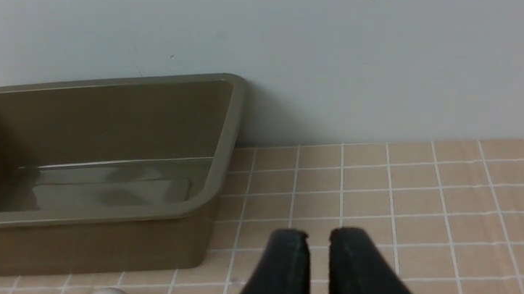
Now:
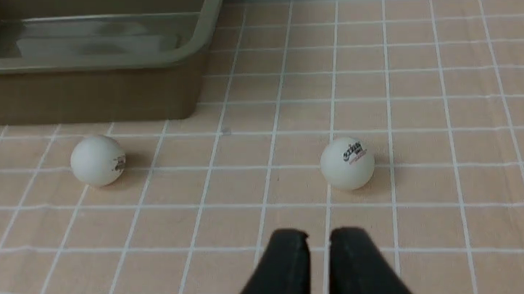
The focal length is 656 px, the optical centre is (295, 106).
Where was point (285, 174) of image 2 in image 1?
out of view
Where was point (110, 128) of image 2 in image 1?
[120, 278]
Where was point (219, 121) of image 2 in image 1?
[228, 270]
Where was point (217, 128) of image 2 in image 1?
[226, 277]
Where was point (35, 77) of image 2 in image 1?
[51, 230]
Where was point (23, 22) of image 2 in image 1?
[40, 169]
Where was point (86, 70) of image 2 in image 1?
[101, 223]
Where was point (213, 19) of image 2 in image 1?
[224, 171]
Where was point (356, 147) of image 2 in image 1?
out of view
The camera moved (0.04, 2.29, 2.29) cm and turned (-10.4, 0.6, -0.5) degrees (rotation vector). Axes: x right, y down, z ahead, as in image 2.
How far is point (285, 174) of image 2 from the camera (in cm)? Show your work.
Same point in image 1: out of view, so can't triangulate
Depth ≈ 51.0 cm
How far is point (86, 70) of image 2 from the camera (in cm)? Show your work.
Same point in image 1: (101, 223)
Lens distortion: small
Without the rotation = (101, 223) rotated by (10.4, -0.6, 0.5) degrees = (96, 101)
Shift in y = 101 − 70 = 31 px
Pixels from centre = 101 − 106 = -5 px
Depth = (focal length × move down − pixels from centre × move ahead) / shift = (656 × 2.29 − (-5) × 2.29) / 31 = (1502.24 − (-11.45)) / 31 = 1513.69 / 31 = 48.8 cm
